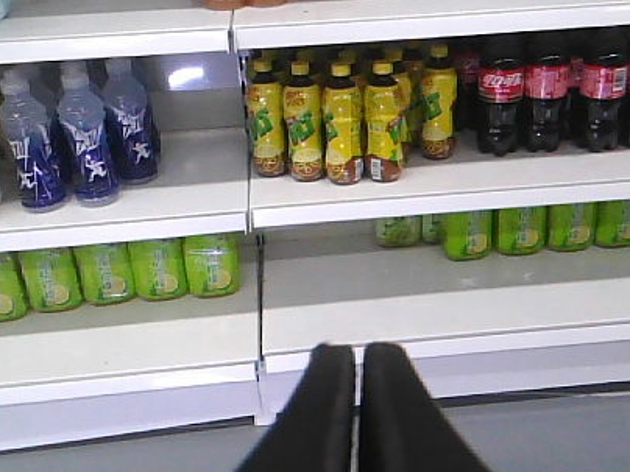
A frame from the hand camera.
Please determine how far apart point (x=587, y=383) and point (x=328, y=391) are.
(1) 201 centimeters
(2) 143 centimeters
(2)
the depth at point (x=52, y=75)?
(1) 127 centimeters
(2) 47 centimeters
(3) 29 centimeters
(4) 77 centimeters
(1)
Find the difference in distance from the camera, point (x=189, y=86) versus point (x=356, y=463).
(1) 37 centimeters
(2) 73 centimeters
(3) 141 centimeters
(3)
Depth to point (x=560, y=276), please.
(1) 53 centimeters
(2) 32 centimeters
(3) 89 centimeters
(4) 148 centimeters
(4)
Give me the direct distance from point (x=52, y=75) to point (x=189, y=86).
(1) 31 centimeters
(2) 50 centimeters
(1)
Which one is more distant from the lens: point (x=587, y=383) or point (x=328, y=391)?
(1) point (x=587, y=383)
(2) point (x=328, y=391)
(1)
